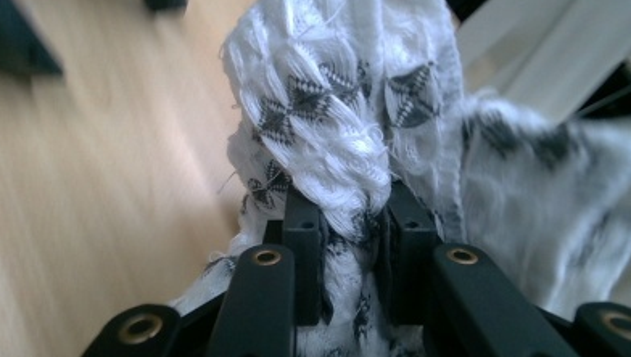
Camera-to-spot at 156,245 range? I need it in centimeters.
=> 12.6 cm
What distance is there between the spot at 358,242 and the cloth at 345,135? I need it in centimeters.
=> 2.5 cm
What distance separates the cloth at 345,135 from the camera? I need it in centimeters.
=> 8.0 cm
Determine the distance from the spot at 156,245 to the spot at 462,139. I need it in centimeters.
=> 10.7 cm
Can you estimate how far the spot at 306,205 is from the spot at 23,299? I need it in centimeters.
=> 8.7 cm
